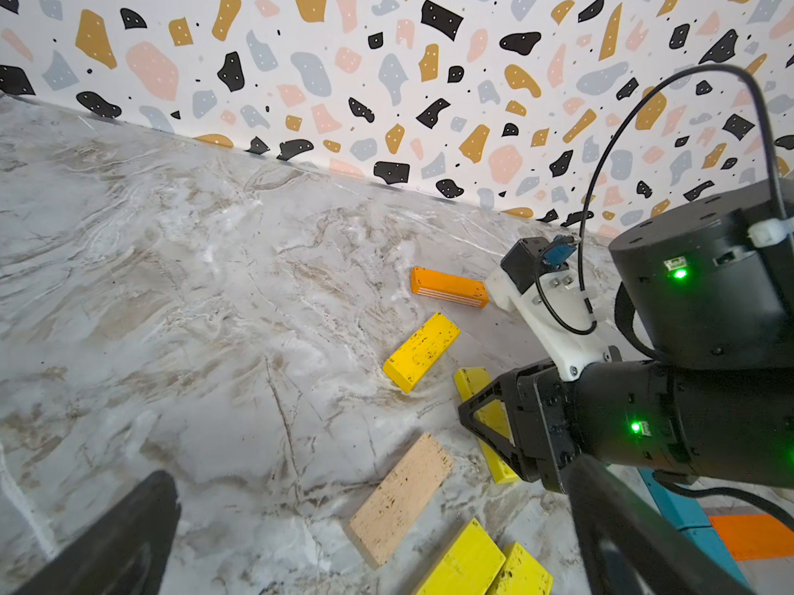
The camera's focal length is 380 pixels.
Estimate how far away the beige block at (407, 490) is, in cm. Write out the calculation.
Actual size ≈ 8.7 cm
Endpoints: (359, 551), (442, 447)
Size in the image = √((442 - 359)² + (551 - 447)²) = 133 px
Depth = focal length × actual size / size in the image = 380 × 8.7 / 133 = 24.9 cm
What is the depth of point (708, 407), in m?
0.169
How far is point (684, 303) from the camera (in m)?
0.153
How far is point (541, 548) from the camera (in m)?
0.267
